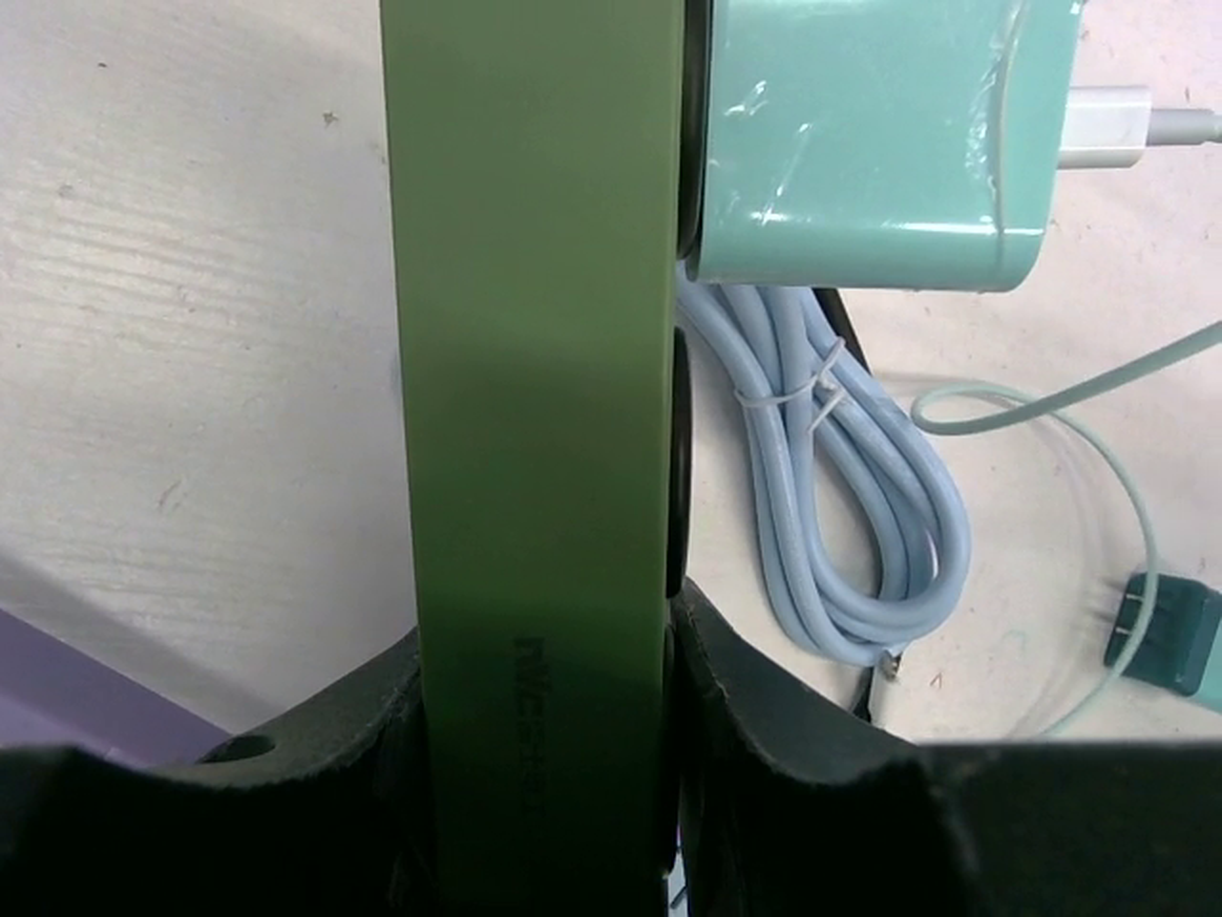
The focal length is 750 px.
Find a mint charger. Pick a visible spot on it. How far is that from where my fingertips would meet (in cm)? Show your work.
Where the fingertips would meet: at (582, 588), depth ≈ 14.8 cm
Mint charger: at (860, 136), depth ≈ 8.3 cm
Forward = object depth − fingertip depth = 8.3 − 14.8 = -6.5 cm
Right of the fingertips ≈ 3.5 cm
Down from the fingertips ≈ -6.1 cm
Total distance = √(forward² + right² + down²) = √((-6.5)² + 3.5² + (-6.1)²) = 9.6 cm
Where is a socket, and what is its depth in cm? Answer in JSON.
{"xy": [535, 289], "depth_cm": 7.2}
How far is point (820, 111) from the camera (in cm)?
8.2
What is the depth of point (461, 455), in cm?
7.6
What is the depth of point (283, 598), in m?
0.171
